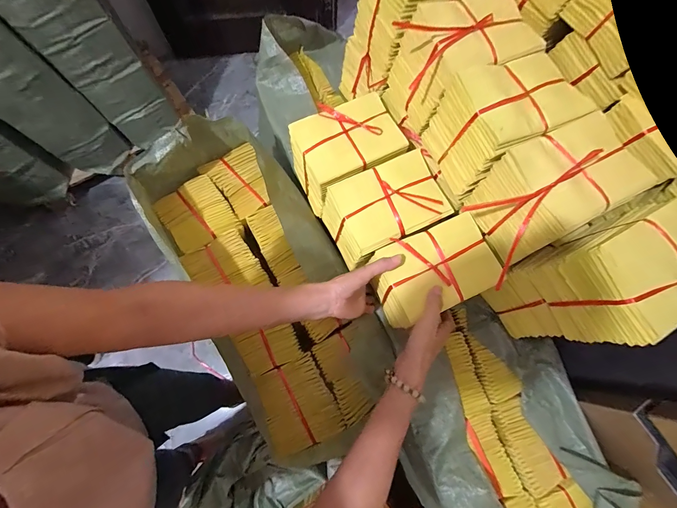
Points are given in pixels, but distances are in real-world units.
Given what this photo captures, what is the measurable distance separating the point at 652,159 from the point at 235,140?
0.653 meters

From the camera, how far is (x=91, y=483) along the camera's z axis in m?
0.248

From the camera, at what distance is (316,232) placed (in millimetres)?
603

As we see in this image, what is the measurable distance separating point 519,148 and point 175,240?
57.3 cm

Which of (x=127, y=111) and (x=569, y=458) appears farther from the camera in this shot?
(x=127, y=111)

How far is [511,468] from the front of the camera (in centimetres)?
52.9

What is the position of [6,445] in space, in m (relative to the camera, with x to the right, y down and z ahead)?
(-0.200, 0.115, 0.197)

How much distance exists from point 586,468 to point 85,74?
1.626 meters

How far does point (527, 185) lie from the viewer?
399mm

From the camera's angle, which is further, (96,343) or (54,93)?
(54,93)

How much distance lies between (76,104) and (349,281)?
125.1 centimetres

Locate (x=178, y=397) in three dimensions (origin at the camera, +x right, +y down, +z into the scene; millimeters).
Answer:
(-364, 325, 744)

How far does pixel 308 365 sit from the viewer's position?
0.559 metres

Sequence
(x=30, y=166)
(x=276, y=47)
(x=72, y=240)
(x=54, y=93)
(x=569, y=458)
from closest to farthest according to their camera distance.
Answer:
1. (x=569, y=458)
2. (x=276, y=47)
3. (x=54, y=93)
4. (x=30, y=166)
5. (x=72, y=240)

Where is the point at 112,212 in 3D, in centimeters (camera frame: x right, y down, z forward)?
(-100.0, -18.4, 144.6)

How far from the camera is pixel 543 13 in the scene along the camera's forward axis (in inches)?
18.48

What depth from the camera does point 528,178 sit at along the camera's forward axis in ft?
1.312

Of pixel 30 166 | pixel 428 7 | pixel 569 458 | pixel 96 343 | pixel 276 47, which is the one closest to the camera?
pixel 96 343

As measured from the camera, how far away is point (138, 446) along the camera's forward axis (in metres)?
0.313

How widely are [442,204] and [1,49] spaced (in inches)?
49.94

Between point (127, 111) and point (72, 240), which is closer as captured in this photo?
point (127, 111)

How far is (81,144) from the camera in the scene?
1.228 metres

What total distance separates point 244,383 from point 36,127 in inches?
47.55
